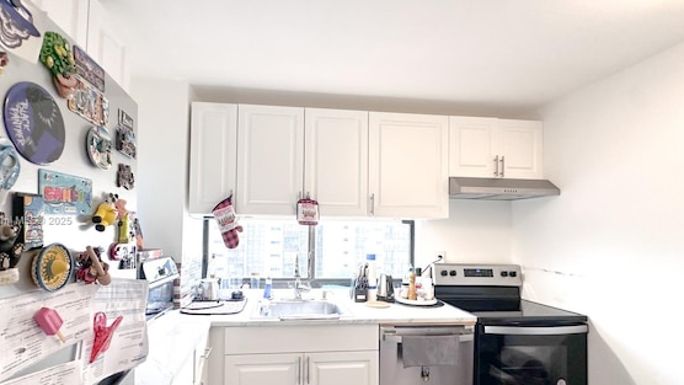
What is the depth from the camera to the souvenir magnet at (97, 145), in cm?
69.7
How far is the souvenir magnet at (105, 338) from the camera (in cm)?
65.1
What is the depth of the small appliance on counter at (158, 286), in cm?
180.8
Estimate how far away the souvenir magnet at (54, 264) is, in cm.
52.9
